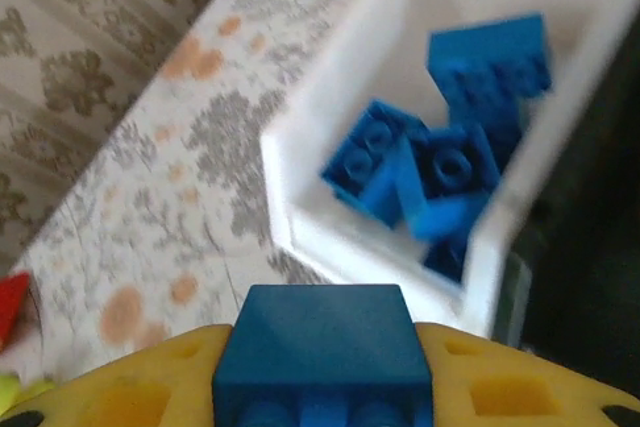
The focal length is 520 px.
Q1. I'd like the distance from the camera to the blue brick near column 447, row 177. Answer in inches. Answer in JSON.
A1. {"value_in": 7.9}

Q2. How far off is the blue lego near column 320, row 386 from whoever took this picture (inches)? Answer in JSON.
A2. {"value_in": 2.7}

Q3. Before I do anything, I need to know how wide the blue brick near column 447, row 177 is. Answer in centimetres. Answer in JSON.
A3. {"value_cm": 3.9}

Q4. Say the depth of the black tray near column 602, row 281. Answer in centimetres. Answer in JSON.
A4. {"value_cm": 20.5}

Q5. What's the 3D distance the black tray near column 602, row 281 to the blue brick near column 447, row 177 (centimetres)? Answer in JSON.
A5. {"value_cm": 7.7}

